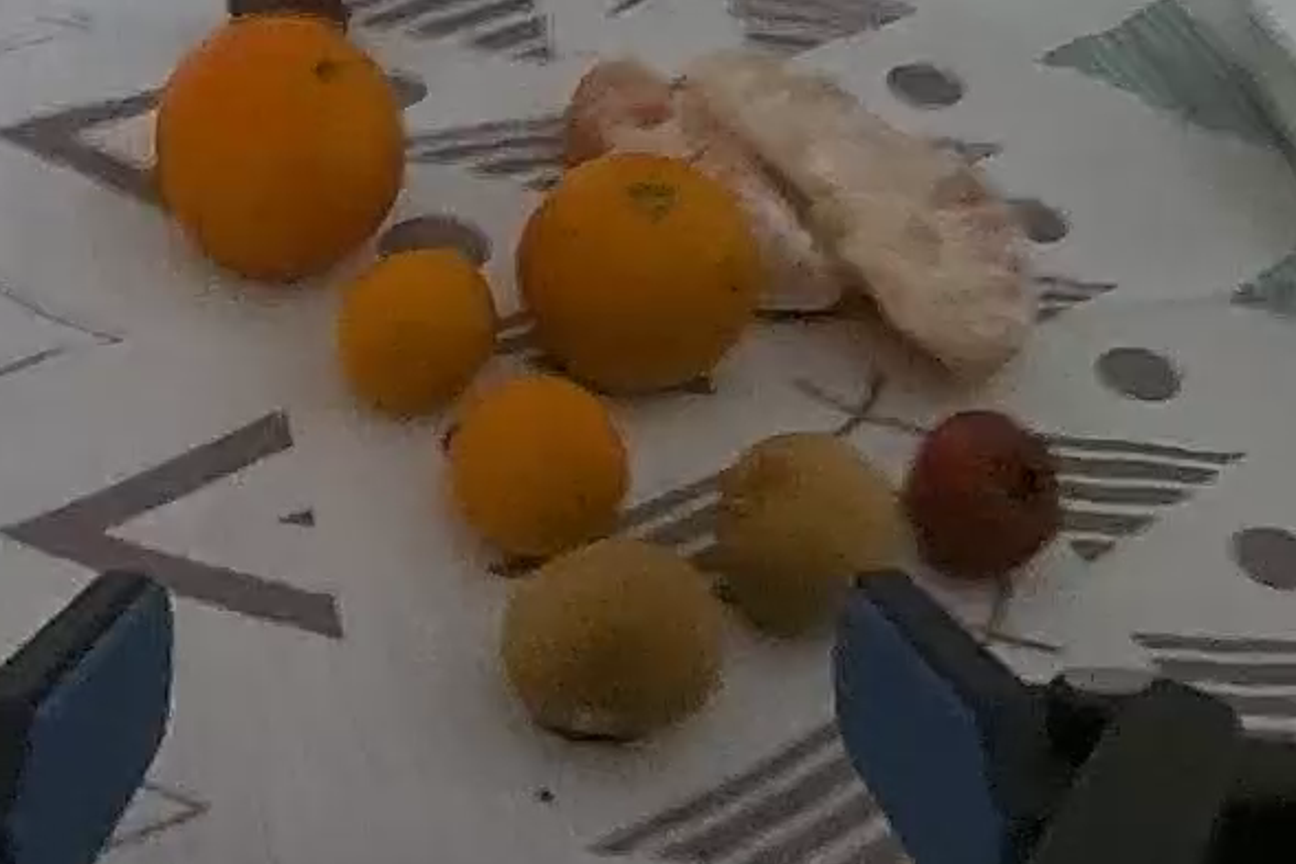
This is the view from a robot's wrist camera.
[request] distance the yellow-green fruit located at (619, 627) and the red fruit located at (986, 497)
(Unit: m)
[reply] 0.066 metres.
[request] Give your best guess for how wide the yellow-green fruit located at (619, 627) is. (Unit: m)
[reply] 0.028 metres.
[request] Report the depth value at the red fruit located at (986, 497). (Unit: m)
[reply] 0.233 metres.
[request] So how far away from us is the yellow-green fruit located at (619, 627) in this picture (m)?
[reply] 0.200 metres.
